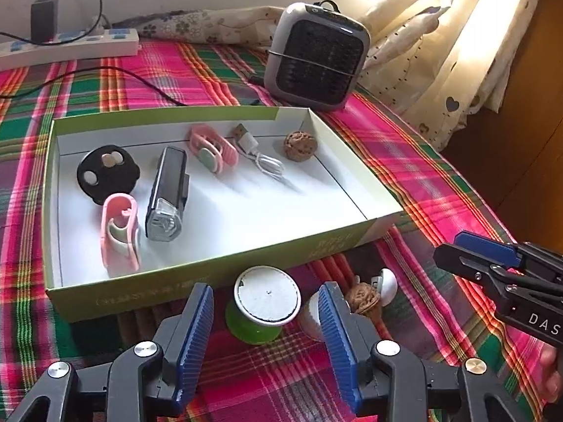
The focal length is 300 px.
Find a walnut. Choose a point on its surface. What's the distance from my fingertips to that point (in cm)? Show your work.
Where the fingertips would meet: at (264, 292), depth: about 13.1 cm
Walnut: at (300, 146), depth: about 26.4 cm
Forward = object depth - fingertip depth = 26.4 - 13.1 = 13.3 cm
Right of the fingertips: about 3.2 cm
Down from the fingertips: about -9.5 cm
Straight-line distance = sqrt(forward^2 + right^2 + down^2) = sqrt(13.3^2 + 3.2^2 + (-9.5)^2) = 16.7 cm
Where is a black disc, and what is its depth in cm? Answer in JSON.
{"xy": [107, 171], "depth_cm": 17.9}
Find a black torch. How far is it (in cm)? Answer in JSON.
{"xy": [166, 194], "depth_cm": 17.2}
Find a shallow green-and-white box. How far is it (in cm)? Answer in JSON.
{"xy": [216, 268], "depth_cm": 14.9}
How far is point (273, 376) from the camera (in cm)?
14.5
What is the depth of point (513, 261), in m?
0.169
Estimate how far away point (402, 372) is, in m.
0.065
